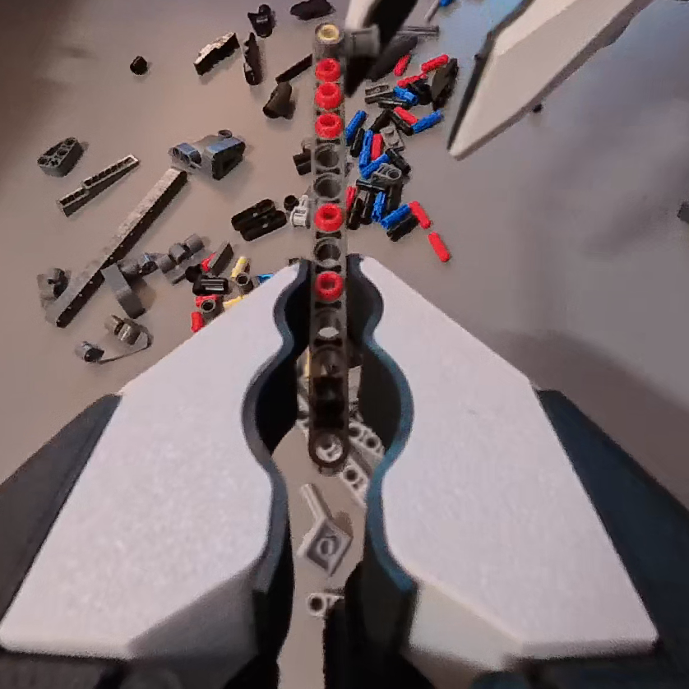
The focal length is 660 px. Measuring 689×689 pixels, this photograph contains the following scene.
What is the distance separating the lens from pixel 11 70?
1.356 ft

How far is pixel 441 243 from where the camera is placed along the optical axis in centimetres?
29.8

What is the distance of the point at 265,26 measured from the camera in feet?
1.282

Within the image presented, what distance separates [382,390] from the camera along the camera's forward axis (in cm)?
10.0

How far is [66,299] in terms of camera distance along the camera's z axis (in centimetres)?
30.8

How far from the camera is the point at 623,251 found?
0.949 ft

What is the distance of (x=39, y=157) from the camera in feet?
1.177
